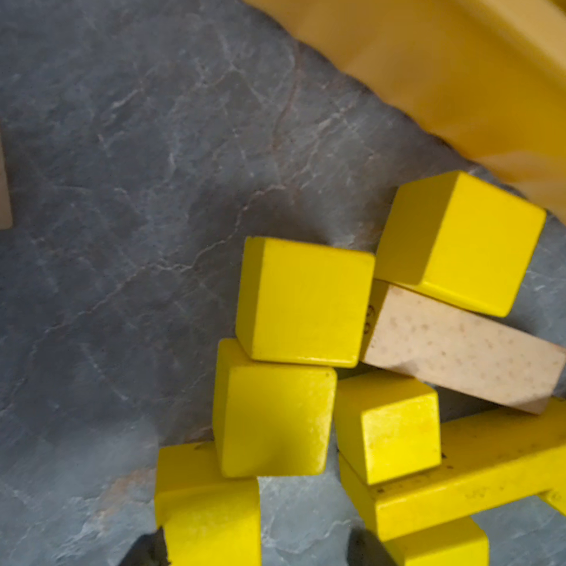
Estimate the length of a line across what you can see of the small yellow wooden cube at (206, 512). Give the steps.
Real size ~ 2.9 cm
Opposite edges: (156, 520), (259, 504)
Apparent size = sqrt((259 - 156)**2 + (520 - 504)**2) = 104 px
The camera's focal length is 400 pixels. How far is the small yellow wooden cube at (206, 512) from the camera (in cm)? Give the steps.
Depth = focal length * real size / apparent size = 400 * 2.9 / 104 = 11.2 cm
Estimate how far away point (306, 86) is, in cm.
12.0
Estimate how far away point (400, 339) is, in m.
0.127
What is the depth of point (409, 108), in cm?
11.4
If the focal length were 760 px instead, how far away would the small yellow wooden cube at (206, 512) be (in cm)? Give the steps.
Depth = focal length * real size / apparent size = 760 * 2.9 / 104 = 21.2 cm
